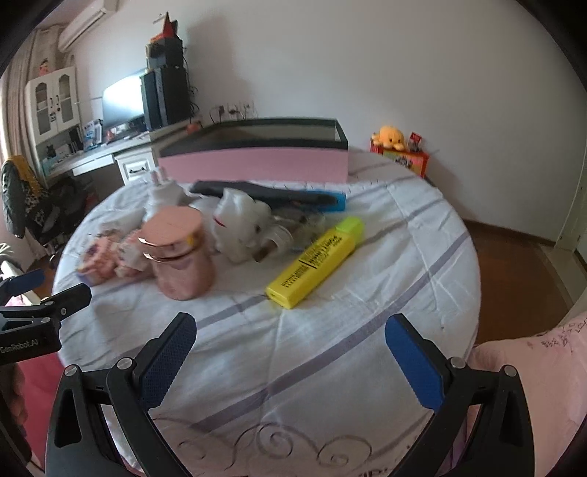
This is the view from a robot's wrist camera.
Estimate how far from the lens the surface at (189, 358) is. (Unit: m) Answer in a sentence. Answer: Relative to the camera, the surface at (189, 358) sits at a depth of 0.109 metres.
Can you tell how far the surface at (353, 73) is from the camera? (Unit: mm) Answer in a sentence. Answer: The surface at (353, 73) is at a depth of 959 millimetres.
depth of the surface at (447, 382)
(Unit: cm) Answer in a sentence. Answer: In camera coordinates, the surface at (447, 382) has a depth of 5.2 centimetres.
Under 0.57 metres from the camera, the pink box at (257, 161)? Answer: yes
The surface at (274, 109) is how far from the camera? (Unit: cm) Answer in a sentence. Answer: The surface at (274, 109) is at a depth of 117.3 centimetres.
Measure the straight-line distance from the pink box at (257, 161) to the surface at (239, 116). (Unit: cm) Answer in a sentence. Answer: The distance separating the pink box at (257, 161) and the surface at (239, 116) is roughly 122.0 centimetres.
